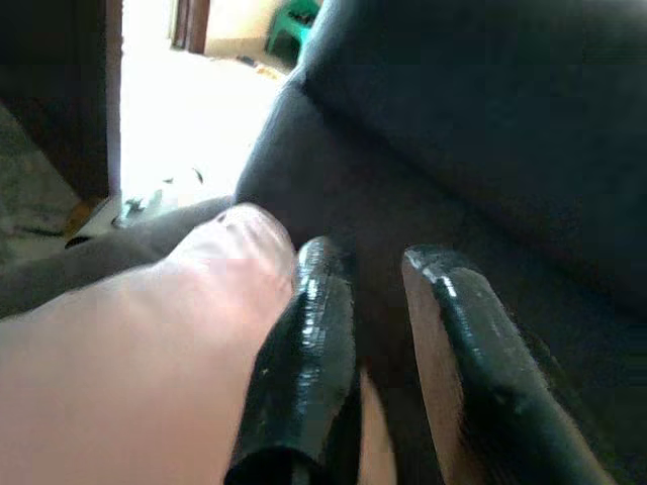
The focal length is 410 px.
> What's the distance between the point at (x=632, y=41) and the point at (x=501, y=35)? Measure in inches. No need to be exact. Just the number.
4
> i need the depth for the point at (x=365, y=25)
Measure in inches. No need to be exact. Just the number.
15
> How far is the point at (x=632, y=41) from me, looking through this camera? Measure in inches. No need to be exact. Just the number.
12
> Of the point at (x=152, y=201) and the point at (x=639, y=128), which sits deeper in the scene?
point at (x=152, y=201)
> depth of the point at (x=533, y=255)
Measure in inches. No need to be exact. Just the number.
15
